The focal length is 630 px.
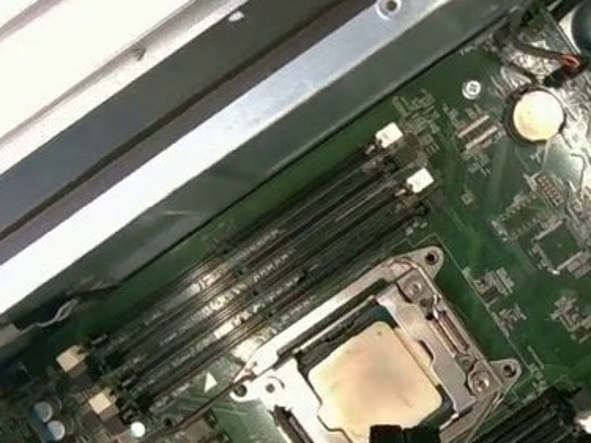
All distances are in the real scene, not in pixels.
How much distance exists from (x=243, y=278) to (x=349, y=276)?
0.139 ft

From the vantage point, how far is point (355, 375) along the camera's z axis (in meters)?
0.245

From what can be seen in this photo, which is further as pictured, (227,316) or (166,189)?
(227,316)

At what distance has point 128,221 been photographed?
0.107 meters

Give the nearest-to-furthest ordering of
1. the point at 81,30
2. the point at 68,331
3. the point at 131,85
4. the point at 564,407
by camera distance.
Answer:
the point at 131,85, the point at 564,407, the point at 68,331, the point at 81,30

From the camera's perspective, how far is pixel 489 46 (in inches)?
9.59

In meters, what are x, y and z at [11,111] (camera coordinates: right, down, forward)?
(-0.124, -0.049, 0.288)

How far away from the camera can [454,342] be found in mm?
243

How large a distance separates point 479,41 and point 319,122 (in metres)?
0.079

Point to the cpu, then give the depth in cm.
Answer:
[367,382], 24.5 cm

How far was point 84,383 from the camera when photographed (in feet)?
0.803

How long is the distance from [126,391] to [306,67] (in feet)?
0.614

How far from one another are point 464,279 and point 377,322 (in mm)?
40

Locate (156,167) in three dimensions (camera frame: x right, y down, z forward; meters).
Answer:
(-0.022, -0.009, 0.106)

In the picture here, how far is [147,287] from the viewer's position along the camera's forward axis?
0.851 ft

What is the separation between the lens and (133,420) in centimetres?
25.1

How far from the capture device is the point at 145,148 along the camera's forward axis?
10.6cm

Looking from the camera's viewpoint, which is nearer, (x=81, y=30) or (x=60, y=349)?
(x=60, y=349)
